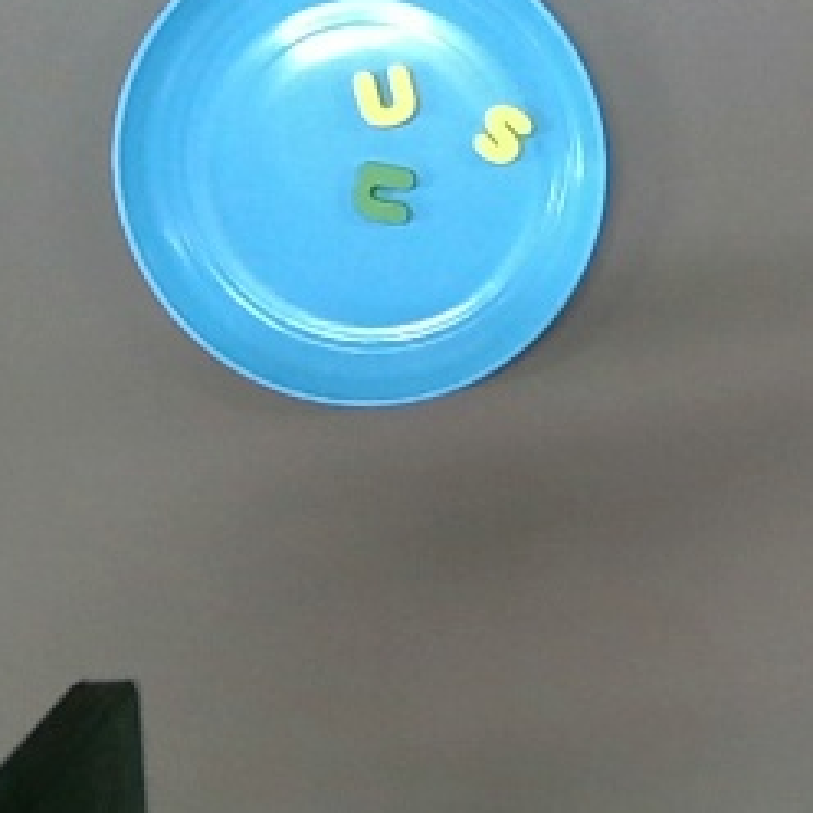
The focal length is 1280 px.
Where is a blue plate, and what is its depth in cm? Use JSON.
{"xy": [362, 129], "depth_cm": 52.6}
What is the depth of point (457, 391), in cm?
55.3
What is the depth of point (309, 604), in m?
0.565
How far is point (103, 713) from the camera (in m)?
0.140
